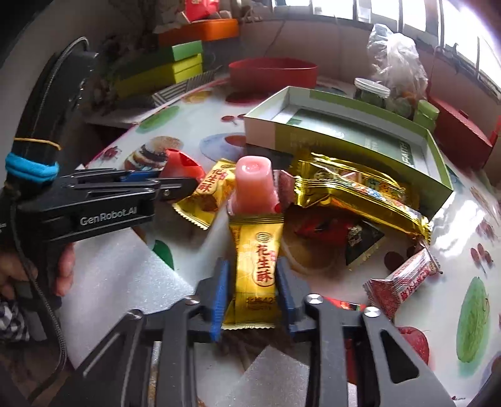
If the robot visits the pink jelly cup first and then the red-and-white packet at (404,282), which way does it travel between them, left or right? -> right
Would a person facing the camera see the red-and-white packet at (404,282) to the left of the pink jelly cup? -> yes
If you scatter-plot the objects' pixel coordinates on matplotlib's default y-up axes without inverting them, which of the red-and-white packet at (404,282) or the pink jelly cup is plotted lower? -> the pink jelly cup
